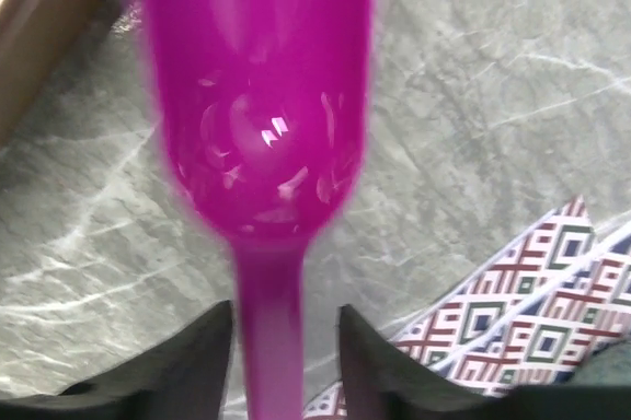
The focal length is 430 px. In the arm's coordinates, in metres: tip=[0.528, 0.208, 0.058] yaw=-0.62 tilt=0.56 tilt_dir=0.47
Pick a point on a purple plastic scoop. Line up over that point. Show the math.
Purple plastic scoop: pixel (262, 79)
Going straight down, the gripper lands at: (273, 295)
Error right in the image ≈ -0.005 m
Error up in the image ≈ 0.075 m
Image right, in the arm's axes = (cos(yaw), sin(yaw)) = (cos(-0.62), sin(-0.62)) = (0.814, -0.581)
Image up, in the arm's axes = (-sin(yaw), cos(yaw)) = (0.581, 0.814)
Move = error right · image right + error up · image up = -0.005 · (0.814, -0.581) + 0.075 · (0.581, 0.814) = (0.040, 0.064) m
Target = tip + move = (0.528, 0.208) + (0.040, 0.064) = (0.568, 0.272) m
Distance to move = √(0.040² + 0.064²) = 0.075 m
Already lined up (within 0.02 m)? 0.075 ≥ 0.02, so no
